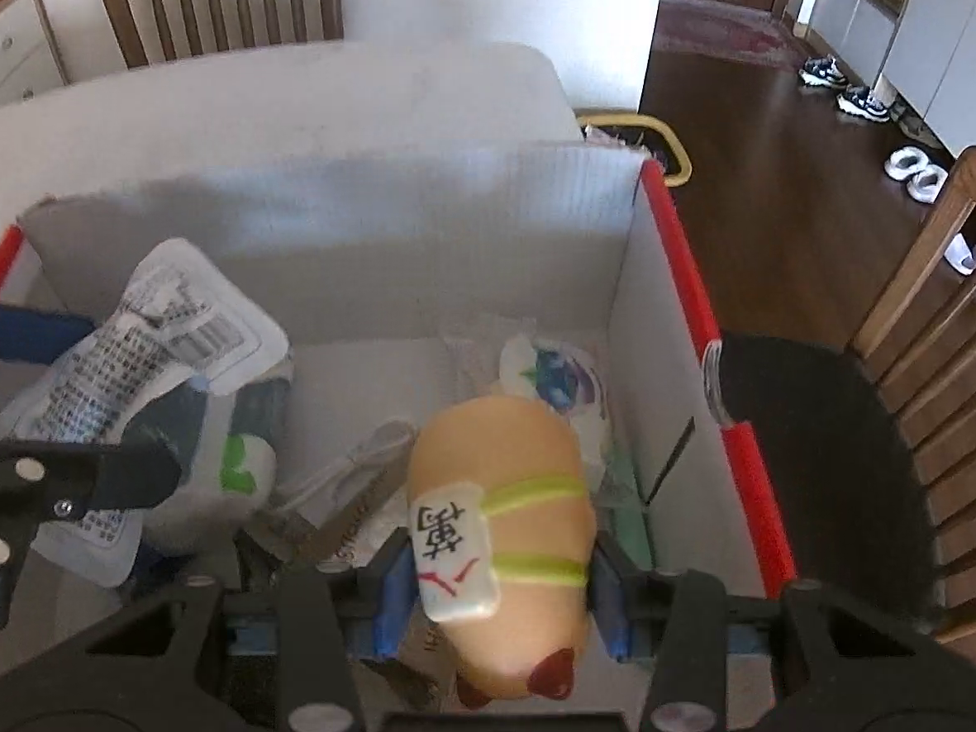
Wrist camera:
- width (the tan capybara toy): 3.6 centimeters
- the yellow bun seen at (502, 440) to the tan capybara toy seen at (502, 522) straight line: 1.9 centimeters
